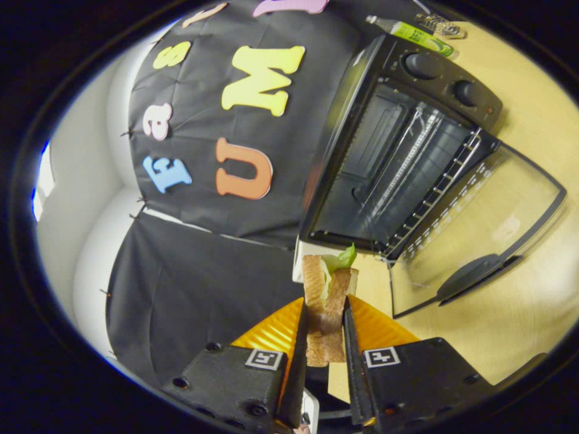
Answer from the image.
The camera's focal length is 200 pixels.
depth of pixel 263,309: 85.3 centimetres
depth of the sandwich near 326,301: 12.3 centimetres
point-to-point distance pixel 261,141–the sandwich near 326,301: 72.6 centimetres
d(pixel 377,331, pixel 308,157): 70.6 centimetres
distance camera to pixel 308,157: 70.6 centimetres
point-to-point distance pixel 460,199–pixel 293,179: 64.4 centimetres
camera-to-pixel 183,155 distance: 85.0 centimetres
